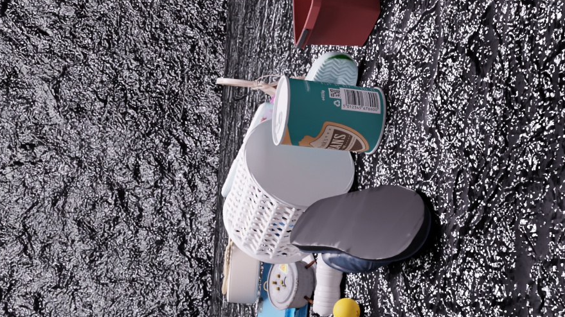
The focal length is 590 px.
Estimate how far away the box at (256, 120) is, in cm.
112.2
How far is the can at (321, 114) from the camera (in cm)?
86.7
